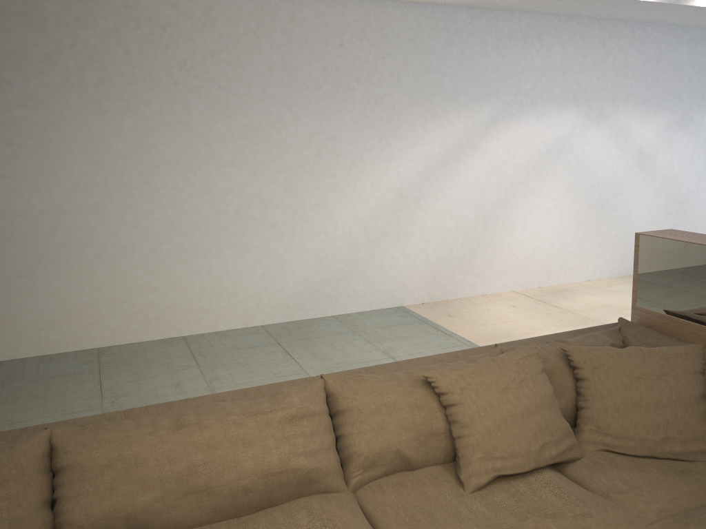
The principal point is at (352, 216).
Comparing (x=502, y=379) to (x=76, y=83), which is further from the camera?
(x=76, y=83)

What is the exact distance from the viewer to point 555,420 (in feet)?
6.40

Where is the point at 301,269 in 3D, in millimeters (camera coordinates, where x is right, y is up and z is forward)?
(-404, -418, 4789)

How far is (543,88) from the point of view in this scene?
5.53m

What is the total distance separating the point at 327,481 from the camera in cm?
178

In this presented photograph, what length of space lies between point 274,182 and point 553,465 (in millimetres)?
3098

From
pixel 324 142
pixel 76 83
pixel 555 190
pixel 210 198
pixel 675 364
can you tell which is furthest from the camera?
pixel 555 190

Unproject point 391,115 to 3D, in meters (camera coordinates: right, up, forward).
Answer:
(0.31, 0.82, 4.95)

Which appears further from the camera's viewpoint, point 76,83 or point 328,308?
point 328,308

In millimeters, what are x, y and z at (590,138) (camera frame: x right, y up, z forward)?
(2266, 749, 5814)

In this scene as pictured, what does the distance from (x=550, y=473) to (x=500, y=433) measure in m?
0.20

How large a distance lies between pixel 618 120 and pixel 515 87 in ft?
4.18

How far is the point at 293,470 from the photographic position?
1.72 meters

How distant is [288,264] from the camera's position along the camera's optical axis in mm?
4740

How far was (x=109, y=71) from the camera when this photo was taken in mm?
4073

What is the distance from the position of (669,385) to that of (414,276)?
3.24m

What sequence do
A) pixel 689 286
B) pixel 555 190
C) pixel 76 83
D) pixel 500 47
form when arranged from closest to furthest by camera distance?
pixel 689 286, pixel 76 83, pixel 500 47, pixel 555 190

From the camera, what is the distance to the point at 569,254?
5873 millimetres

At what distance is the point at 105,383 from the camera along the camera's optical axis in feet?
11.9

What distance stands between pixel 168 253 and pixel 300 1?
209cm

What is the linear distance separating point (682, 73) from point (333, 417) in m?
5.86

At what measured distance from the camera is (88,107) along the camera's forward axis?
405cm

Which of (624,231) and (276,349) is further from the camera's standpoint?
(624,231)
